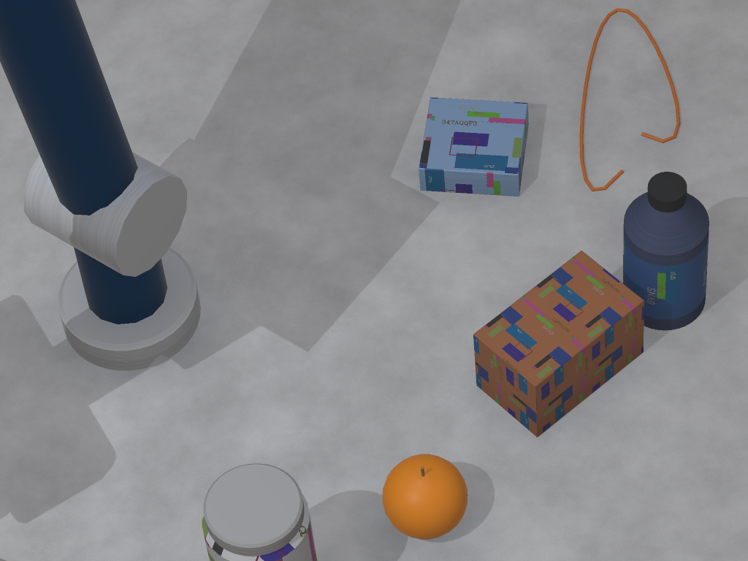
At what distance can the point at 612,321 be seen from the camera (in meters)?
2.111

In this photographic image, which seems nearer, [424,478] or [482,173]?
[424,478]

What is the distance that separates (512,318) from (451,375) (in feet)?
0.285

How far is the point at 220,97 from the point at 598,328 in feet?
1.473

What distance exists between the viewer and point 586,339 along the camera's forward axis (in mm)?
2102

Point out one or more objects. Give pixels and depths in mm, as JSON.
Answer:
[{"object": "box", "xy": [474, 147], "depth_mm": 2280}]

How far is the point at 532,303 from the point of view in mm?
2127

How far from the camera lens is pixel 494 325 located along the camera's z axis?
211.6cm

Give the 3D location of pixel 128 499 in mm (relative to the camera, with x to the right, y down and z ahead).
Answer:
(-191, 170, 2126)

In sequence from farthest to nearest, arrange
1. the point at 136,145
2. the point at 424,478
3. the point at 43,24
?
the point at 136,145
the point at 424,478
the point at 43,24

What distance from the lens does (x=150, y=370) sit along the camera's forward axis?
86.60 inches

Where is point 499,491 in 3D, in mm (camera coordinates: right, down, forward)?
(97, 163, 2107)

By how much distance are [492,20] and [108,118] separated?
0.516 meters

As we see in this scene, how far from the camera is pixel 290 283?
2244 millimetres

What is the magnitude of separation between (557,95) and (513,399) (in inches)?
13.30

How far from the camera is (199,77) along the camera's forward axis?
7.833 ft

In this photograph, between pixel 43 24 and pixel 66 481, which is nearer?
pixel 43 24

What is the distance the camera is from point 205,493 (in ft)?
6.971
